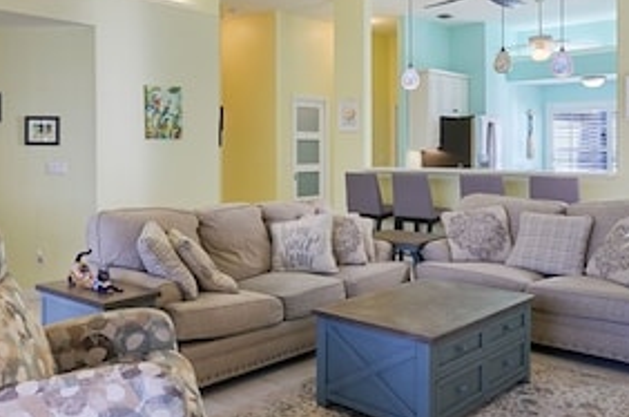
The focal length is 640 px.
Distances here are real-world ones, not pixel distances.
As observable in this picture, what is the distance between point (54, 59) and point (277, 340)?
3.43m

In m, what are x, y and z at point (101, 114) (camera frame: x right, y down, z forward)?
(-1.96, -0.86, 5.60)

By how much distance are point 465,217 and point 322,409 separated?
2.20 metres

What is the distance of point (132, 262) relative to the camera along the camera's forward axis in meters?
3.68

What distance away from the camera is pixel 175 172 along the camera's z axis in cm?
640

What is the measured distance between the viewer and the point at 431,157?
30.5 feet

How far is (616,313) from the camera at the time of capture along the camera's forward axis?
4.01 metres

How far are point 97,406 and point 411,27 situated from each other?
854cm

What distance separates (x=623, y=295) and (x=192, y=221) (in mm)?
2578

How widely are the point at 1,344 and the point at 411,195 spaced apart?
500cm

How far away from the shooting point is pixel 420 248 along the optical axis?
204 inches

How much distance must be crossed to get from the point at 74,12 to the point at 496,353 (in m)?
4.27

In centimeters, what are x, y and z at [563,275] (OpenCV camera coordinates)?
(160, 42, 453)

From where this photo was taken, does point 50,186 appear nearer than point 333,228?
No

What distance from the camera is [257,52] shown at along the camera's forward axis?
8.63 meters

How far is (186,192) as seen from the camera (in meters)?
6.55

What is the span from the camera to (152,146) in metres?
6.13

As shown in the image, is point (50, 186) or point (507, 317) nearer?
point (507, 317)

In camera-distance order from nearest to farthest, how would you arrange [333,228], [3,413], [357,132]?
[3,413] → [333,228] → [357,132]

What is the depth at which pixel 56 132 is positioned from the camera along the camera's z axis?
5604 mm

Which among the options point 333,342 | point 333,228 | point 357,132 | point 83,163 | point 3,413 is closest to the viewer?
point 3,413

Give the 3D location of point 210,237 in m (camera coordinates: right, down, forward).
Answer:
(-0.70, 0.18, 4.16)

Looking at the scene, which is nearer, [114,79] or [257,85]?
[114,79]
